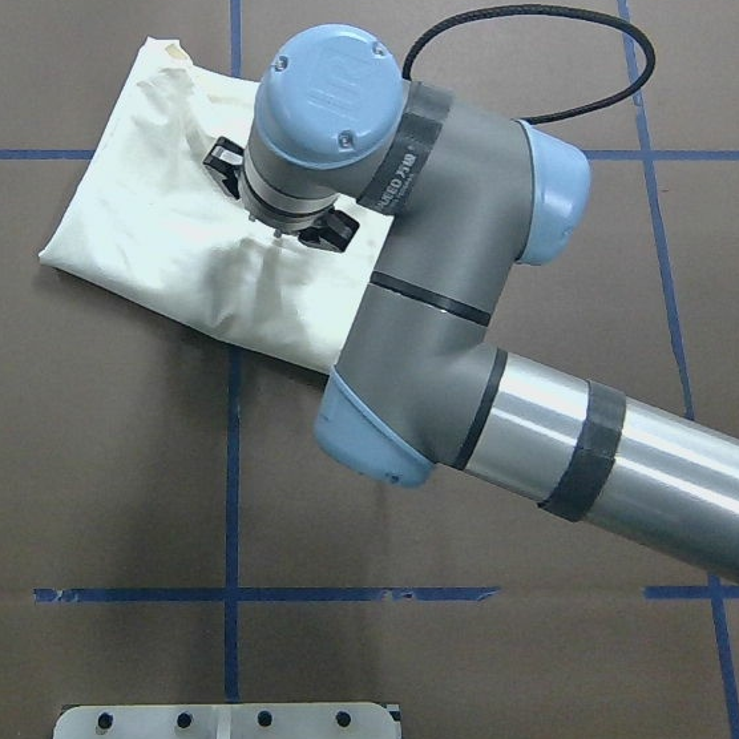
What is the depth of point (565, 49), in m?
0.94
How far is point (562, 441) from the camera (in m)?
0.50
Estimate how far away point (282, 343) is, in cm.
81.0
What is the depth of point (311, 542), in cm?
77.1
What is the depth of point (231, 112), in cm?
89.4
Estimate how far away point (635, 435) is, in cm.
49.8
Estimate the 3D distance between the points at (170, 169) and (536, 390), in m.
0.46
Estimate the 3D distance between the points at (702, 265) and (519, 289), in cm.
17.2
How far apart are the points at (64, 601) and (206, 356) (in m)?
0.23
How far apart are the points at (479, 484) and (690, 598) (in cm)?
18.9
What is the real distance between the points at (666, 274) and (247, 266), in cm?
38.8
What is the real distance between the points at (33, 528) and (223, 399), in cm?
19.1
